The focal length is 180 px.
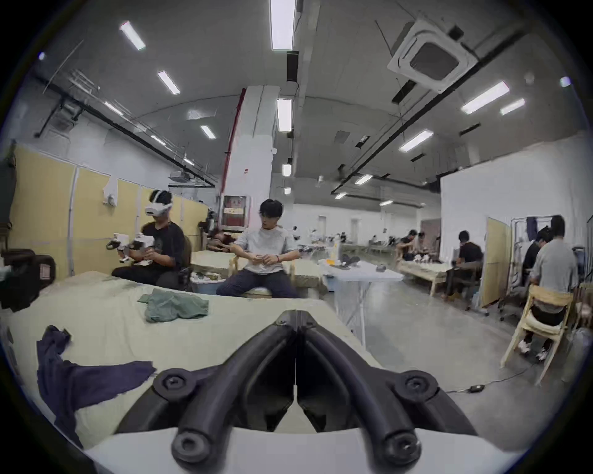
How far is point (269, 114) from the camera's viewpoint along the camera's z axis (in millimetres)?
3999

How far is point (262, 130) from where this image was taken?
401.4 cm

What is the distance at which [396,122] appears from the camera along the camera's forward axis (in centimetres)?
470.4

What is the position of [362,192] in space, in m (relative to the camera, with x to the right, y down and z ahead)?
(3.730, -2.532, 9.278)

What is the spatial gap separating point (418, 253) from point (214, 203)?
9.750 metres

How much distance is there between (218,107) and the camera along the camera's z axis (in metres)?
4.548

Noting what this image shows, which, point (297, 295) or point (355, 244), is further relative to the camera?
point (355, 244)

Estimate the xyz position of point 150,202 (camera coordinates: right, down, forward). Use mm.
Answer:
(-1205, -286, 1104)

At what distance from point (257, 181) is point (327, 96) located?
11.623 feet

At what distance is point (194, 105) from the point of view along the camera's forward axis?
14.351ft

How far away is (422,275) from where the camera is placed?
2.764 meters

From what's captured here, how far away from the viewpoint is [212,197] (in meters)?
9.094

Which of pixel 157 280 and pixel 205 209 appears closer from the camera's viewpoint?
pixel 157 280

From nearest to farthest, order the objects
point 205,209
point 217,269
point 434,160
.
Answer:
point 217,269, point 205,209, point 434,160

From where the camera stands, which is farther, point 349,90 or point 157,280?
point 349,90

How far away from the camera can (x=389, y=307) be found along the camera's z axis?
2159mm

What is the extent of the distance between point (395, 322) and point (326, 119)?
6.513m

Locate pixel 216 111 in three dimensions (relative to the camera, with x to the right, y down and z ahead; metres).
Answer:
(-2.734, -4.335, 4.606)

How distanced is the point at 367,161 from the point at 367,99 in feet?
7.296

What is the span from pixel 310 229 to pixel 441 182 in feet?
21.648

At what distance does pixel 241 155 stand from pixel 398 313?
4.600 m

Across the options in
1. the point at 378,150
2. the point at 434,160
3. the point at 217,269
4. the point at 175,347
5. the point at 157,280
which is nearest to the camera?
the point at 175,347

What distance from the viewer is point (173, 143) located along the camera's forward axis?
6.758 metres
